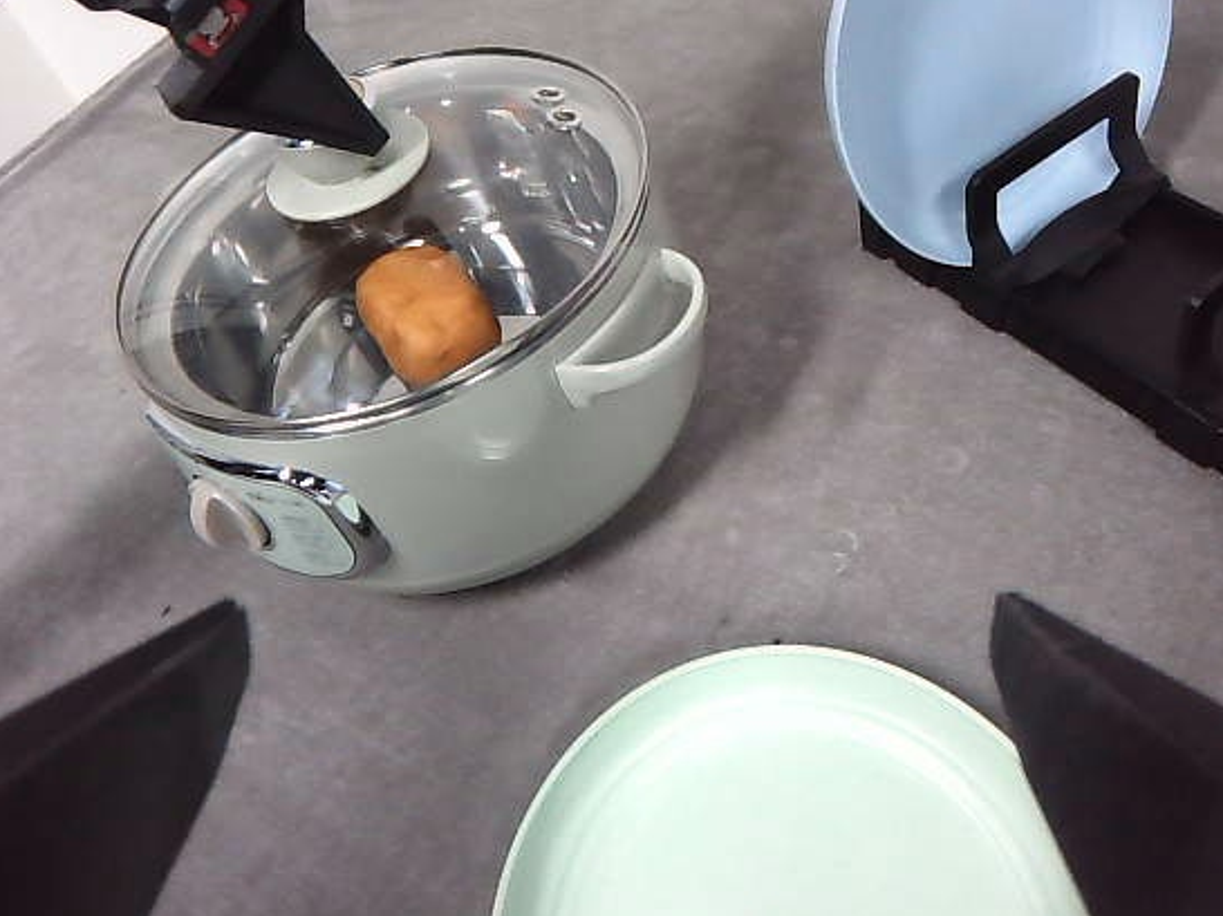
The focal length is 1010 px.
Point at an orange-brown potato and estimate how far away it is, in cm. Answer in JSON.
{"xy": [428, 316], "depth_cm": 45.3}
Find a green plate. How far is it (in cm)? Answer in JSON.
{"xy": [767, 787], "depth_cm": 37.2}
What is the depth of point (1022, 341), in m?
0.49
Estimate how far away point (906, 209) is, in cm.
49.0
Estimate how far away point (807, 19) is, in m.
0.71
